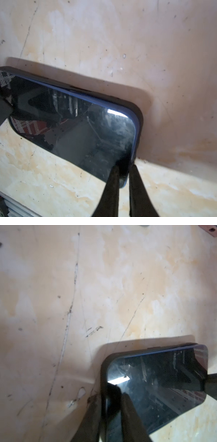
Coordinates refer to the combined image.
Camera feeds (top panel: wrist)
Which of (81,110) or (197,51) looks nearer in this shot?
(197,51)

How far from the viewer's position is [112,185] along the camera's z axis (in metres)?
0.07

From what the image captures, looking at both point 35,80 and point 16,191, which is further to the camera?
point 16,191

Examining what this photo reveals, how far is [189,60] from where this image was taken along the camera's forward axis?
0.06 meters

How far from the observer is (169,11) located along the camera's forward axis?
60 millimetres

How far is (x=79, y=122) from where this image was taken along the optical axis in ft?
0.33

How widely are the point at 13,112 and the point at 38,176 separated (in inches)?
4.36

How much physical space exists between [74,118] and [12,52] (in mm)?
90

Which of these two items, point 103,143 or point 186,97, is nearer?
point 186,97

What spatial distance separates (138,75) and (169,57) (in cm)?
2.1

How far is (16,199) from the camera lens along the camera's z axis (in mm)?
285

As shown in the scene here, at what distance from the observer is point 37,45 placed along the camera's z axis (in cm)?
11.0

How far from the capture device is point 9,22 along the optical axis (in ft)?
0.38

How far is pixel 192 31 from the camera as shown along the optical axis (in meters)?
0.06

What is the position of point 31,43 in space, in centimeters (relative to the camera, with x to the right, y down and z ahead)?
(-6.5, -5.2, 11.3)

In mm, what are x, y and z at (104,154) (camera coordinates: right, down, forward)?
(-2, 35, 100)

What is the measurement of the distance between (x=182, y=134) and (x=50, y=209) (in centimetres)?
25.6

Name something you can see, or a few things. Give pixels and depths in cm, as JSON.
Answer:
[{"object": "tabletop", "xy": [192, 75], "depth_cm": 6.5}, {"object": "phone", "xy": [70, 120], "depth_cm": 10.5}]
